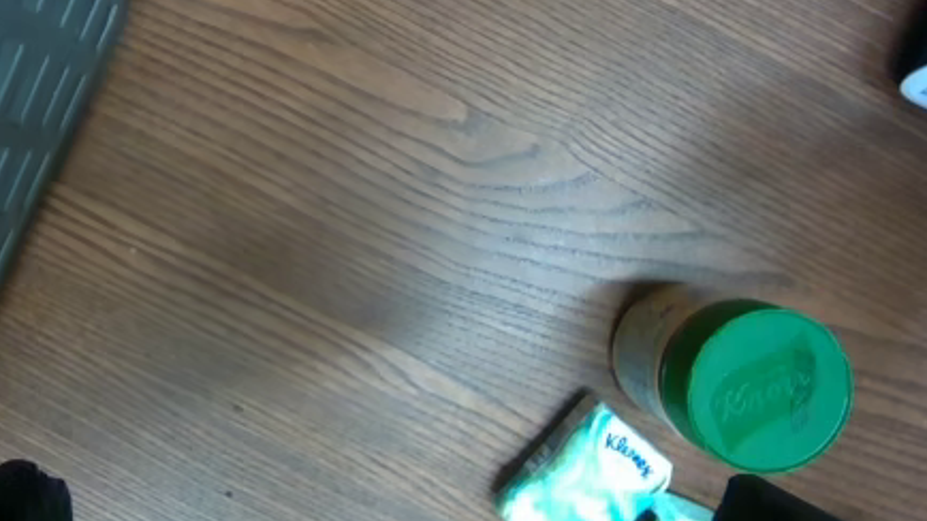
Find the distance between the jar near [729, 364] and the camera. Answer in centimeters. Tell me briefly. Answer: The estimated depth of the jar near [729, 364] from the camera is 26.4 centimeters.
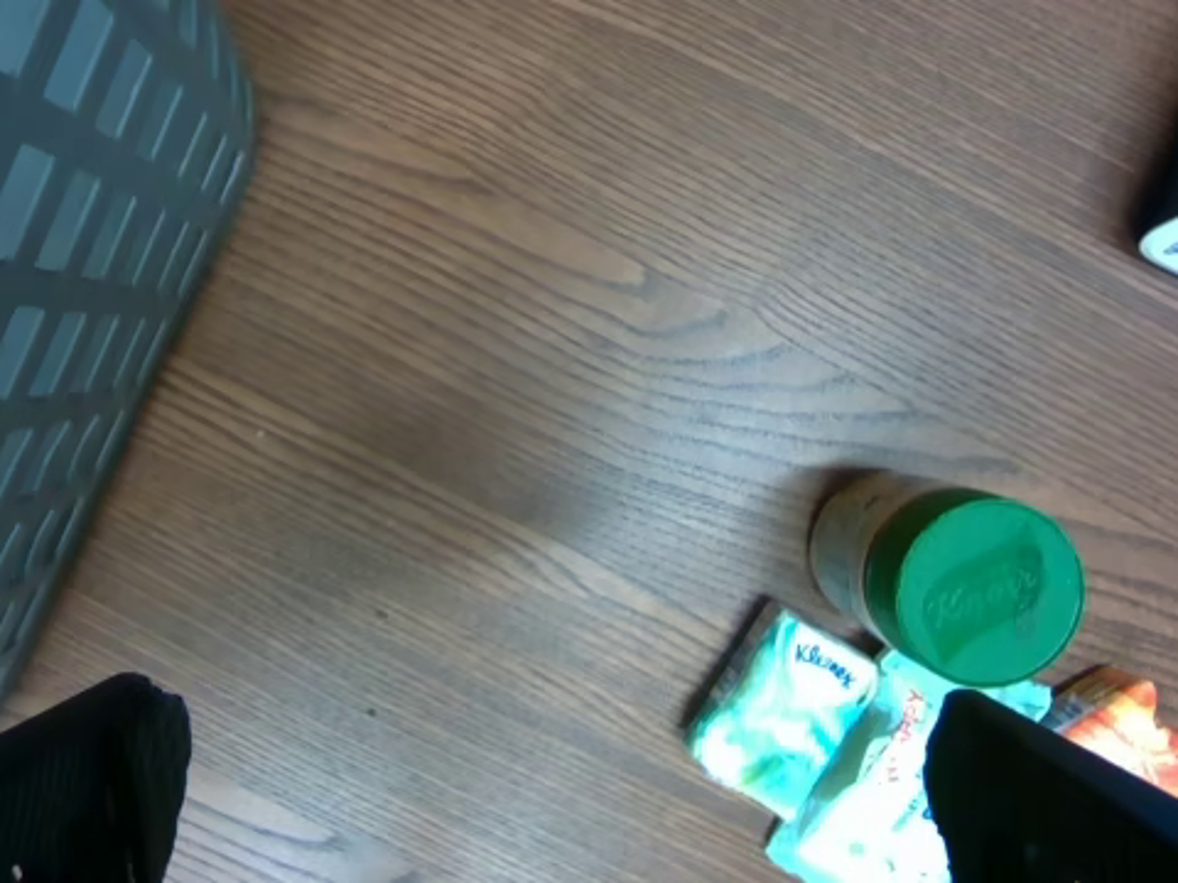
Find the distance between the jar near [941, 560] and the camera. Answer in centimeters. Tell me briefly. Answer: The estimated depth of the jar near [941, 560] from the camera is 26.4 centimeters.
